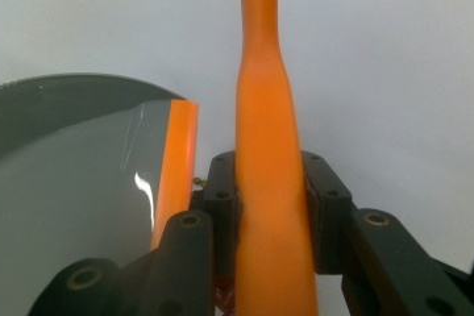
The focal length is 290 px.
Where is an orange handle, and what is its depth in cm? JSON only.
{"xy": [275, 277], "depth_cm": 7.4}
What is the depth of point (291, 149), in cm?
9.9
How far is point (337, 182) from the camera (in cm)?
8.4
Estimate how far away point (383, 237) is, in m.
0.064
